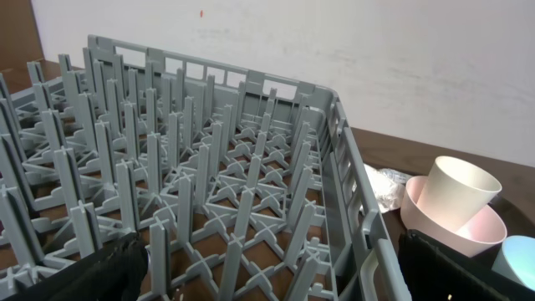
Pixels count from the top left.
The pinkish-white bowl at (483, 232) is to the right of the end effector, true? Yes.
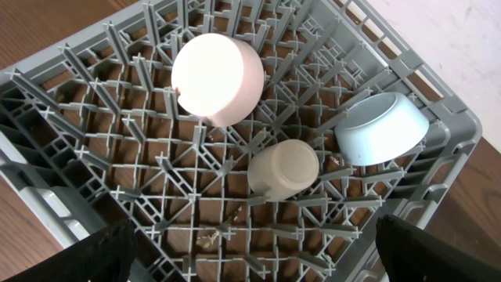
The cup at (218, 71) is to the right of the end effector, true? No.
